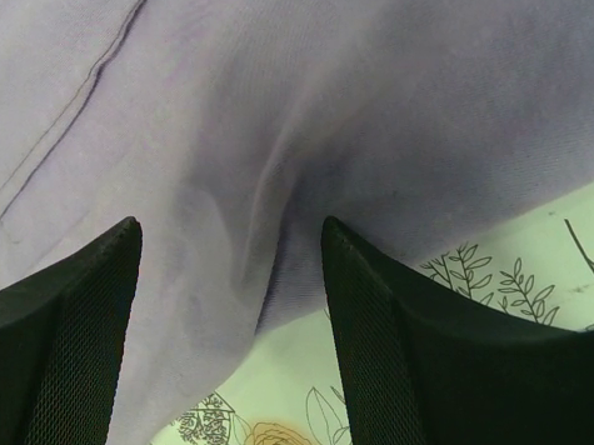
Given the gripper's current pointing direction, how far ahead of the fingertips is the cloth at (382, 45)? Measure in mm.
=> 26 millimetres
Tell me if the cloth is further right than the fingers. Reply YES or NO.
=> YES
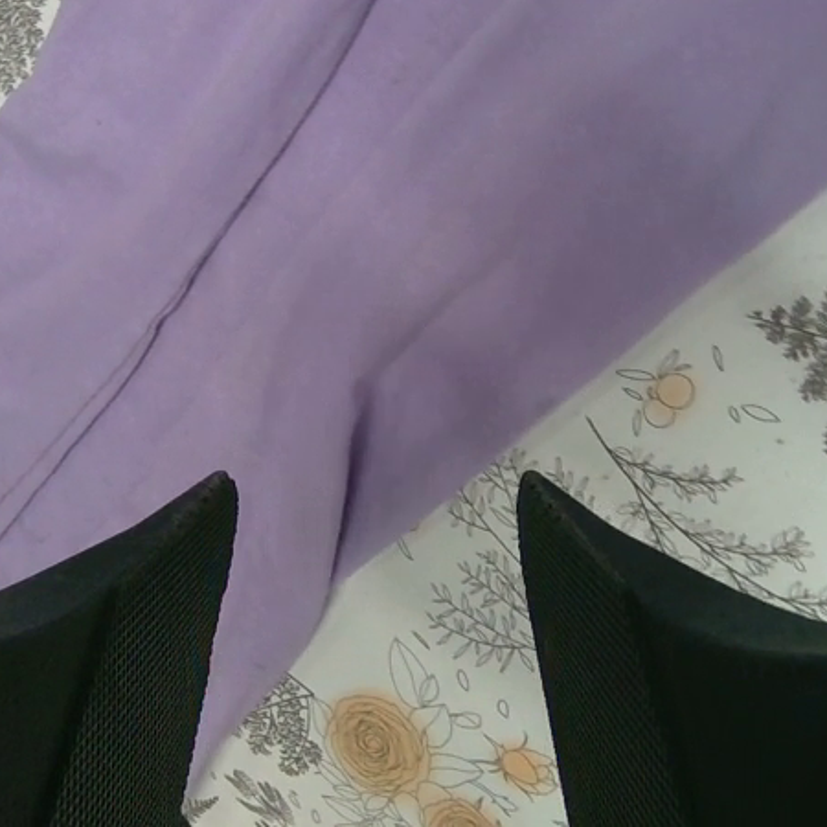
Given the gripper's current pointing direction, how far ahead of the fingertips is the purple cloth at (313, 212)? Measure in mm.
=> 115 millimetres
Tell me if the purple cloth is further right than the fingers. Reply YES or NO.
=> NO
